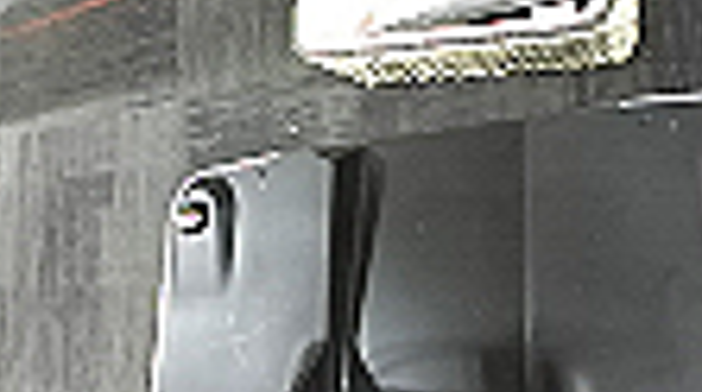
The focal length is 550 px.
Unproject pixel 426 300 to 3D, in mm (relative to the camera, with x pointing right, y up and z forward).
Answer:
(68, -93, 493)

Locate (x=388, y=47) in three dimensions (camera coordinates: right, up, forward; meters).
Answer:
(0.044, 0.171, 0.626)

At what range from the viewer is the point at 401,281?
1.678 feet

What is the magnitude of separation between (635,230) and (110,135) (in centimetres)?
105.1

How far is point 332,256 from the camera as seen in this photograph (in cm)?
52.5

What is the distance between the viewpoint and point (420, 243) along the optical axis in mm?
509

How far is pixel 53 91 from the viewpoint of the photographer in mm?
1275

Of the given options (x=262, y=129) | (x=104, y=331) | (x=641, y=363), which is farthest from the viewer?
(x=104, y=331)

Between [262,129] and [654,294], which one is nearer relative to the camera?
[654,294]

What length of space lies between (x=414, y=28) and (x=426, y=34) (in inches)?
3.90

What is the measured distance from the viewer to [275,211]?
0.569 meters

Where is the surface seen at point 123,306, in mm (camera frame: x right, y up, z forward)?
(-438, -213, 1116)

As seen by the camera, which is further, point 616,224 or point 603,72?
point 603,72

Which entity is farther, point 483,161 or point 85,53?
point 85,53

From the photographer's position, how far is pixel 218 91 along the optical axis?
100.3cm

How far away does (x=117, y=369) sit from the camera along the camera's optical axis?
1.117 metres

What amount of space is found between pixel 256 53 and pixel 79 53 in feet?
1.660

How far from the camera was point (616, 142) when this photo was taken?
39.3 centimetres

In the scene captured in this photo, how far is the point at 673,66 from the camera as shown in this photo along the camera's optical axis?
60.7 cm

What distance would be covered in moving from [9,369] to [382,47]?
46.98 inches

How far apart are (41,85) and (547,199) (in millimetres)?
1253

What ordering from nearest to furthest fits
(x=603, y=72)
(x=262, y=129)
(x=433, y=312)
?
(x=433, y=312)
(x=603, y=72)
(x=262, y=129)

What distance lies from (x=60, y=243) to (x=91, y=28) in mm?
464
